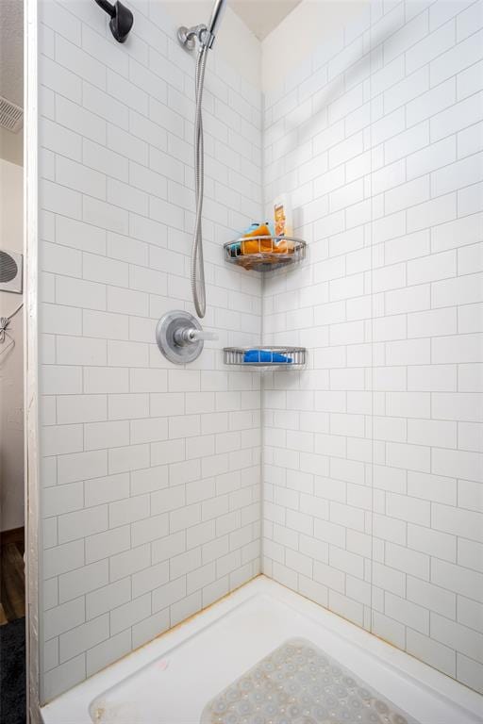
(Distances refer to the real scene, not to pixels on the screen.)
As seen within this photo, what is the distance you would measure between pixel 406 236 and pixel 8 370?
6.52 ft

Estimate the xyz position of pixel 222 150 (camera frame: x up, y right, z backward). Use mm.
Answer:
(841, -77, -1394)

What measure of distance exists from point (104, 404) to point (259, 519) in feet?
2.91

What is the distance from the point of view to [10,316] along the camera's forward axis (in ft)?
6.15

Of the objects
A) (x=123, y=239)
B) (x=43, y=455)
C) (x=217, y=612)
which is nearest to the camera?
(x=43, y=455)

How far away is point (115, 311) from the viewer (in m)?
1.06

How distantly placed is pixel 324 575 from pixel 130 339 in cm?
109

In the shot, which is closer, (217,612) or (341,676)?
(341,676)

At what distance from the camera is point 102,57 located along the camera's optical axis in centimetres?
104

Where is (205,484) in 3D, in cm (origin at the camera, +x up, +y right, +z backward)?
(-45, -13, -130)

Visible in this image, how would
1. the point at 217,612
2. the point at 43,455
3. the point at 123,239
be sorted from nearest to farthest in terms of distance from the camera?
the point at 43,455
the point at 123,239
the point at 217,612

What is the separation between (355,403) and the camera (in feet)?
3.96

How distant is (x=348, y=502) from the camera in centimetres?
122

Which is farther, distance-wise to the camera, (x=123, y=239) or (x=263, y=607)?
(x=263, y=607)

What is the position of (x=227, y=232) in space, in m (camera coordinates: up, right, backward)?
(0.52, -0.05, -1.41)

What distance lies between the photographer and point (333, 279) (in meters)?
1.28

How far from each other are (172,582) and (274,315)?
3.49 ft

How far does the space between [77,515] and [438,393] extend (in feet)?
3.52

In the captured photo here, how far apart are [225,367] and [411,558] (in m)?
0.87

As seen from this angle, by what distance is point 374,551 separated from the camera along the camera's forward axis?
1149 millimetres

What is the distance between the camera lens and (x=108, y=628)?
1.03 meters

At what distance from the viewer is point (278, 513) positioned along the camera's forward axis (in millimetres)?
1456
